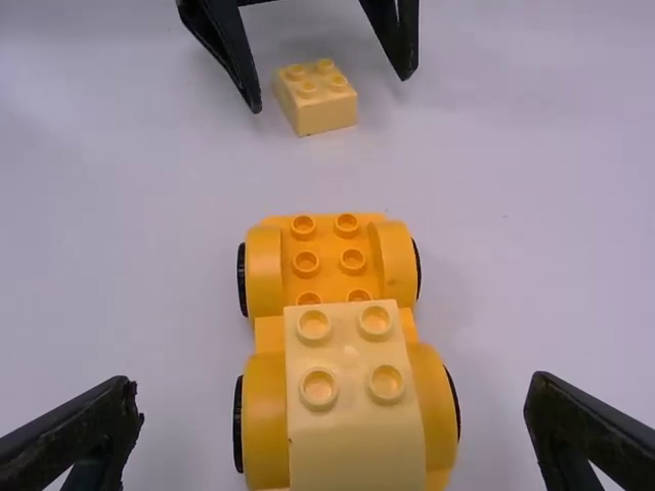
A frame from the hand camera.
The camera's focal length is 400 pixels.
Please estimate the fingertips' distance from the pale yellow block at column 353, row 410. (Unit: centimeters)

0.6 cm away.

